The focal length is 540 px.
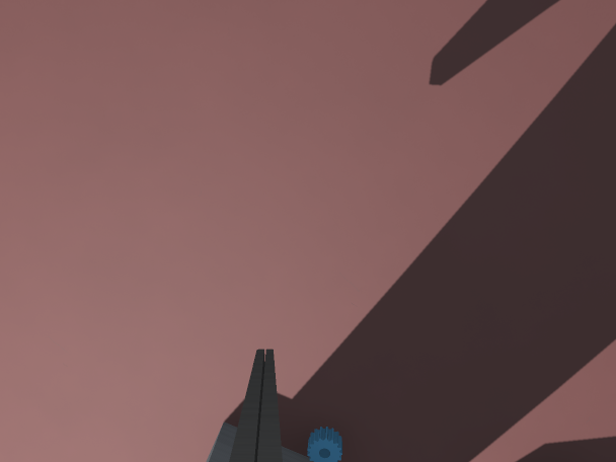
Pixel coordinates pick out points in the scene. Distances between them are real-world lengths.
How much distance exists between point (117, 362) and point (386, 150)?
0.695ft

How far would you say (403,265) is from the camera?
30.9 cm

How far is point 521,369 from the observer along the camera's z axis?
320mm

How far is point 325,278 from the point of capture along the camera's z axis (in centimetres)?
31.5

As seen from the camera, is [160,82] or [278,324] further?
[278,324]

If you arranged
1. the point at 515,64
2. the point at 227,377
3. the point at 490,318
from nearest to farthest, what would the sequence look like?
1. the point at 515,64
2. the point at 490,318
3. the point at 227,377

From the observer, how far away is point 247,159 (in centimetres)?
30.0

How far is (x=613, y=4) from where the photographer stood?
0.266 m

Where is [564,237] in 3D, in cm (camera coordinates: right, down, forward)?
(14.1, 0.4, 29.8)

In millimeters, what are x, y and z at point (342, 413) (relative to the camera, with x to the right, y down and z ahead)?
(22, 114, 337)

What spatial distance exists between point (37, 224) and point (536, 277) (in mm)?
292

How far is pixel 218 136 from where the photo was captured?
0.298 m

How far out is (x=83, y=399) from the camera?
13.73 inches

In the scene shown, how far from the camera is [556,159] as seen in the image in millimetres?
288

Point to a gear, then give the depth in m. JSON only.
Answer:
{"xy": [324, 447], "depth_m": 0.330}

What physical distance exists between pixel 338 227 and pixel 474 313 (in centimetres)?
9.4

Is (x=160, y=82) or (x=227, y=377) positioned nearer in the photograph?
(x=160, y=82)

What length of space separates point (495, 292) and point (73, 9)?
28.0 cm
